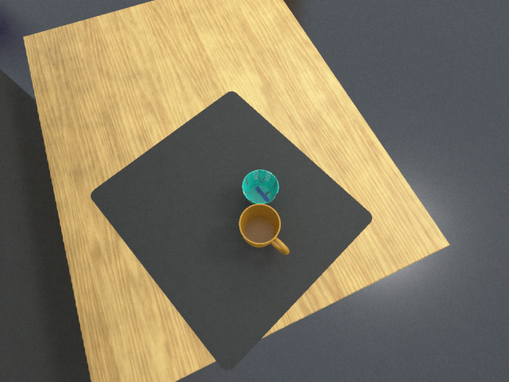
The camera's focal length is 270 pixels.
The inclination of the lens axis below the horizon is 69 degrees.
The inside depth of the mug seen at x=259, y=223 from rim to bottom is 2.7 inches.
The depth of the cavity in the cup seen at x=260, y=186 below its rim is 2.0 inches.
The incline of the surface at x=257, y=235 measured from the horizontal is 0 degrees.
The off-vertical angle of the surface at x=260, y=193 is 90 degrees.
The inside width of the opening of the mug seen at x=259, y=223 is 2.9 inches.
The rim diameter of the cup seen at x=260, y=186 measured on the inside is 2.8 inches.
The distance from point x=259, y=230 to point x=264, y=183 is 4.1 inches.
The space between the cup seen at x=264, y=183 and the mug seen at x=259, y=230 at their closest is 0.2 inches.
